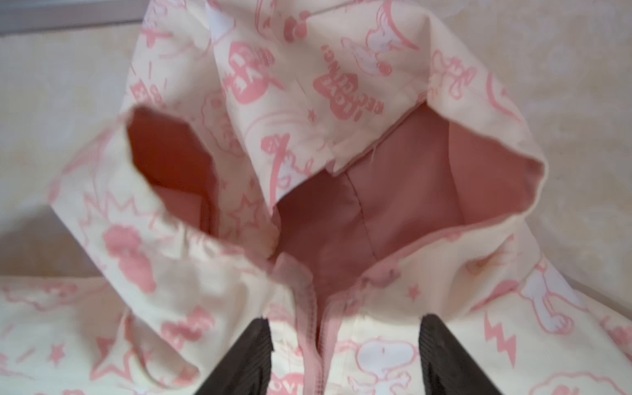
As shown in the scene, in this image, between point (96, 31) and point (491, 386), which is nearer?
point (491, 386)

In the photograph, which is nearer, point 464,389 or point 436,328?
point 464,389

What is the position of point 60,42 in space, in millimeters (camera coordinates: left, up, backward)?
(198, 113, -229)

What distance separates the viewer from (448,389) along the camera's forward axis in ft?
0.234

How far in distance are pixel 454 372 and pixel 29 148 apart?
29.3 centimetres

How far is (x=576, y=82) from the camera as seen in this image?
164 mm

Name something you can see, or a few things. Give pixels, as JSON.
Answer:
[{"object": "zipper", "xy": [316, 368]}]

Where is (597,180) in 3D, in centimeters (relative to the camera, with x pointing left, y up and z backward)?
(-17.4, 1.0, -15.5)

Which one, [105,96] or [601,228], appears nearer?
[601,228]

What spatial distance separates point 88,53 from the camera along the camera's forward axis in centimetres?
22.3

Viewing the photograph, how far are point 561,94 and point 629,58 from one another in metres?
0.052

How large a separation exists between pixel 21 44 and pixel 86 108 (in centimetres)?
8.1

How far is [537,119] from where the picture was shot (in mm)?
165

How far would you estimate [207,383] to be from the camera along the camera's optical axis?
71mm

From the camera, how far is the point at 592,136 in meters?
0.159

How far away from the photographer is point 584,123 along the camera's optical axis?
16.0 cm

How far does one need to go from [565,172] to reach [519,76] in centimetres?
6.5

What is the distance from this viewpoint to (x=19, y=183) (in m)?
0.215
